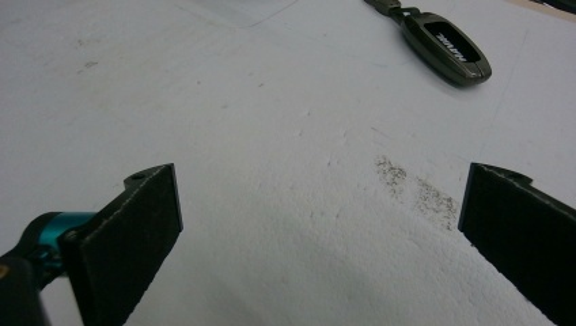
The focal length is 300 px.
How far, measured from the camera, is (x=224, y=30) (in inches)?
9.90

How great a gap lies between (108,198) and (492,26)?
13.85 inches

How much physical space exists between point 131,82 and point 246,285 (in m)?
0.163

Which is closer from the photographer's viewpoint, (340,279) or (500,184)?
(500,184)

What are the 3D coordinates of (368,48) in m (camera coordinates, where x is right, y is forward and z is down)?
(0.069, 0.247, -0.097)

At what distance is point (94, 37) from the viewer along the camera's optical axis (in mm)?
236

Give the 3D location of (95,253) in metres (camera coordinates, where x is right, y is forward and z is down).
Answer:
(-0.038, 0.058, 0.018)

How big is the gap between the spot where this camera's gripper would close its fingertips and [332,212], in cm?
4.8

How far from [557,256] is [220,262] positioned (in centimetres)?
11.8

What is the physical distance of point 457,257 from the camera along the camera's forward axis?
143 mm

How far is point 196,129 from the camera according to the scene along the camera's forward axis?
0.183 m

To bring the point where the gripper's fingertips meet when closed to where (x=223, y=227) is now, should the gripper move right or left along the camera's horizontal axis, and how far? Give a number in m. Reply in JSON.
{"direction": "left", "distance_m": 0.041}

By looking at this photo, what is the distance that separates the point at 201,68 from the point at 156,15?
89 mm

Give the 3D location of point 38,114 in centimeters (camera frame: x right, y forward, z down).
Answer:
(-15.6, 18.4, -3.1)

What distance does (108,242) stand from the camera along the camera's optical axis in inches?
2.40

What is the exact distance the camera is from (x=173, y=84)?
20.7 centimetres

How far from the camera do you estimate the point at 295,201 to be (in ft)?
0.516

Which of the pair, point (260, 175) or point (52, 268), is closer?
point (52, 268)

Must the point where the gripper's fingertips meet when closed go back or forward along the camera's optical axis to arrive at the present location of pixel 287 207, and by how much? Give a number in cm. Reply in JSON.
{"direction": "forward", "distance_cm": 4.3}

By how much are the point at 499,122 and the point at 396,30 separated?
123 mm

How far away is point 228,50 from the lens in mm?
234

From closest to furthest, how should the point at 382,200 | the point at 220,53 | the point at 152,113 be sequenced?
the point at 382,200 < the point at 152,113 < the point at 220,53

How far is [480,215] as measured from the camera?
87 mm

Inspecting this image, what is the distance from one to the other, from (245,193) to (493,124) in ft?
0.576

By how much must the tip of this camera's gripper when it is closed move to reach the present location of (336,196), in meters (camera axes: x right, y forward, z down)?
(0.018, 0.048, 0.009)

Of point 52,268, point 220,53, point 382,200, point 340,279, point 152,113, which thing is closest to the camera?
point 52,268

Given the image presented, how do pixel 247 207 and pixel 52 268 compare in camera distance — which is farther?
pixel 247 207
